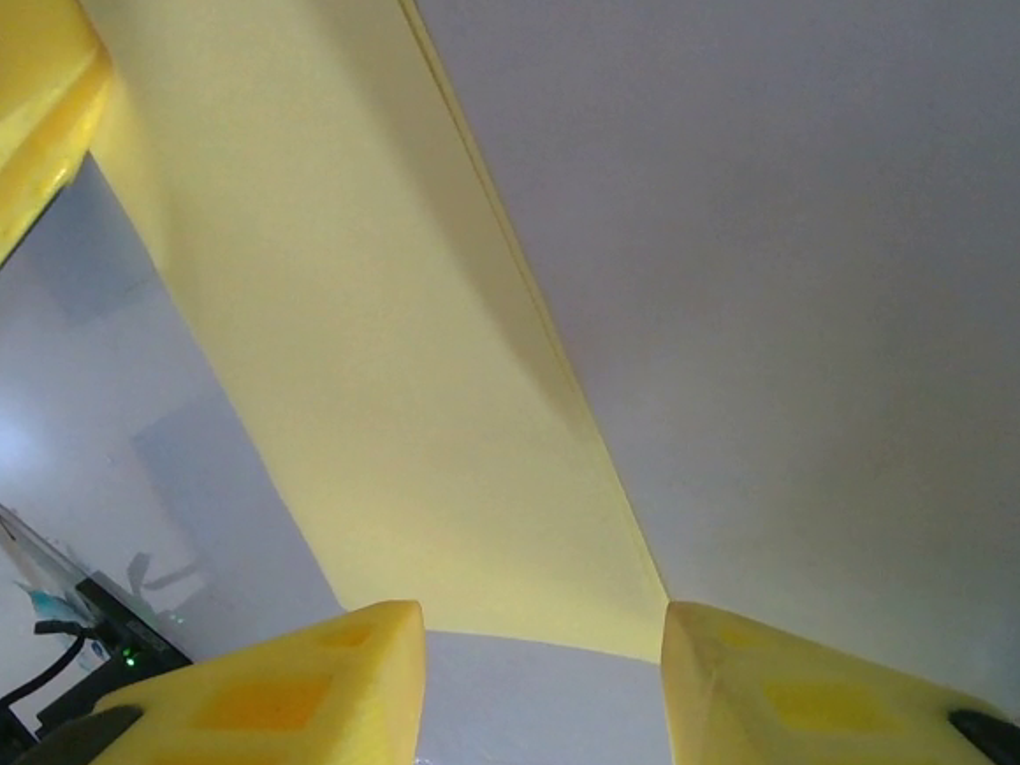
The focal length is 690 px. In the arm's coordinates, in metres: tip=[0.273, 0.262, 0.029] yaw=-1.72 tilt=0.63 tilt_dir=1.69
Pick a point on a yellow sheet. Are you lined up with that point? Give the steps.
Yellow sheet: at (294, 171)
Spot straight below the gripper: (609, 554)
Gap right in the image ≈ -0.058 m
Gap up in the image ≈ 0.048 m
Image right, in the arm's axes = (cos(yaw), sin(yaw)) = (cos(-1.72), sin(-1.72)) = (-0.149, -0.989)
Image up, in the arm's axes = (-sin(yaw), cos(yaw)) = (0.989, -0.149)
Move = gap right × image right + gap up × image up = -0.058 × (-0.149, -0.989) + 0.048 × (0.989, -0.149) = (0.056, 0.050) m
Goal = tip + move = (0.273, 0.262) + (0.056, 0.050) = (0.329, 0.312) m
Length of the move = √(0.056² + 0.050²) = 0.075 m
Lined up (within 0.02 m)? 0.075 ≥ 0.02, so no
